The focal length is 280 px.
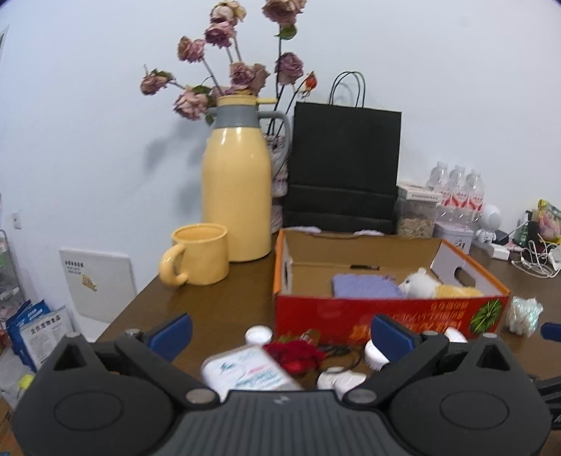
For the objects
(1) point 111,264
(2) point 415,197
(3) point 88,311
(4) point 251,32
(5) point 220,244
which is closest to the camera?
(5) point 220,244

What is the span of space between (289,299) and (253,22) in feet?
2.46

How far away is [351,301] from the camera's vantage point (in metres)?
0.27

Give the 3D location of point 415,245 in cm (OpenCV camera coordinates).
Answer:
(26.1, 3.1, 48.8)

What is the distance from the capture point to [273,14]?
0.37 m

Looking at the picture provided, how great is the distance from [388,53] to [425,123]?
0.22m

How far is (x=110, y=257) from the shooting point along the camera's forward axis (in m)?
0.87

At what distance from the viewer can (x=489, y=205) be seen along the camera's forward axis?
2.148 ft

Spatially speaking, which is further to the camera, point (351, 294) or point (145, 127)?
point (145, 127)

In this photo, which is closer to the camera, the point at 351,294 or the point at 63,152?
the point at 351,294

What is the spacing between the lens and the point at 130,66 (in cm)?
68.5

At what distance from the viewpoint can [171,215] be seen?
0.81 m

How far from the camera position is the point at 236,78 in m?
0.49

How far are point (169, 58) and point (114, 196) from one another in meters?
0.49

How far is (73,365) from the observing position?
0.07 meters

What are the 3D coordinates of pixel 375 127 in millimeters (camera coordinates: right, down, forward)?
(217, -234, 577)

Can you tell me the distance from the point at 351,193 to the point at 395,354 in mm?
551

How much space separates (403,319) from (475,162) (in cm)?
66.3

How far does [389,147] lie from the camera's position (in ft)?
1.91

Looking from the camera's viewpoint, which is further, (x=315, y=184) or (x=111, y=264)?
(x=111, y=264)

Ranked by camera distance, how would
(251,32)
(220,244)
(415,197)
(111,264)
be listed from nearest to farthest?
(220,244)
(415,197)
(251,32)
(111,264)

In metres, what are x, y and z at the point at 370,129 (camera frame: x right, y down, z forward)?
(0.205, -0.230, 0.582)

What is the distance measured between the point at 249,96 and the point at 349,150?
0.864 feet
